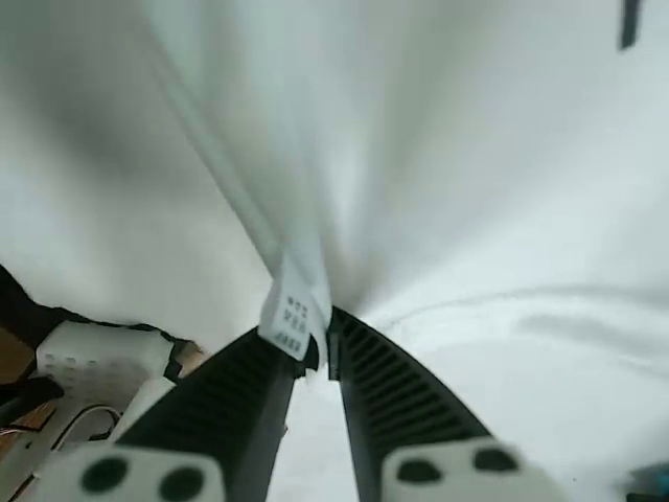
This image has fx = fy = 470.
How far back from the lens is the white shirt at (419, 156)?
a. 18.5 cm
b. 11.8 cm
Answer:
b.
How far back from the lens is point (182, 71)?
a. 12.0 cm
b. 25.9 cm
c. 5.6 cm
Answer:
a.
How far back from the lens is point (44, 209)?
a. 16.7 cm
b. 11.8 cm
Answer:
a.
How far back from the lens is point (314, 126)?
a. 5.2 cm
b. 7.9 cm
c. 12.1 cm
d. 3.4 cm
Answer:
c.
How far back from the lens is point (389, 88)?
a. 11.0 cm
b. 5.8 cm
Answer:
a.
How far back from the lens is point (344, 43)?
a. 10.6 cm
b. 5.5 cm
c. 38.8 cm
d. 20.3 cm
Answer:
a.
